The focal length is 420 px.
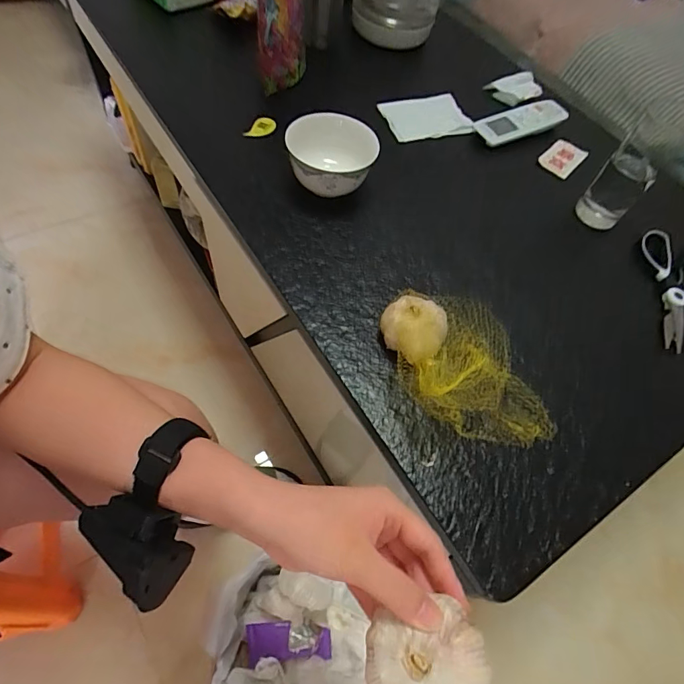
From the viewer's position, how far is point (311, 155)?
22.01 inches

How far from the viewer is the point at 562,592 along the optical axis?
693 mm

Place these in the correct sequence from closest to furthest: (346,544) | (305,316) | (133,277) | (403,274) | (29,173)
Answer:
(346,544)
(305,316)
(403,274)
(133,277)
(29,173)

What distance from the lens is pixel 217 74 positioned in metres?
0.72

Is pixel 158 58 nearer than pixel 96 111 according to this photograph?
Yes

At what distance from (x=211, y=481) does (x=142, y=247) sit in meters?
0.95

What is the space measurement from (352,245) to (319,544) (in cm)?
36.3

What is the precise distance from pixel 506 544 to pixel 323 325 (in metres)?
0.26

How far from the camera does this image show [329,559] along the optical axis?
8.85 inches

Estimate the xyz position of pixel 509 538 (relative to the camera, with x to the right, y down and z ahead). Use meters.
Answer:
(0.141, 0.167, 0.349)

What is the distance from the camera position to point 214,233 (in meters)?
0.59

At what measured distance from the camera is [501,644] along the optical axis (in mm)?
662

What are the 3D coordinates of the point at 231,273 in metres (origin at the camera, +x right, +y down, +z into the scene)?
(-0.170, -0.104, 0.639)

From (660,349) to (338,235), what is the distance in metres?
0.40

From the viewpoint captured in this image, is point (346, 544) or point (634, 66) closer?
point (346, 544)

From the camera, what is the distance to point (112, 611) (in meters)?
0.66

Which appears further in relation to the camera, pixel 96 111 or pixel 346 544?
pixel 96 111

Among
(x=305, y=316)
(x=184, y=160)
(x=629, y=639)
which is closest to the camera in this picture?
(x=305, y=316)

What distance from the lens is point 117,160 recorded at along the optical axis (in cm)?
114.4

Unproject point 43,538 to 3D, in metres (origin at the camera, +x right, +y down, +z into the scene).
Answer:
(-0.436, 0.286, 0.589)

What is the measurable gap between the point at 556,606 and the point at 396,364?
580 mm

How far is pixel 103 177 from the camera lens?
44.03 inches

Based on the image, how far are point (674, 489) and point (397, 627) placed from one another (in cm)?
82.1
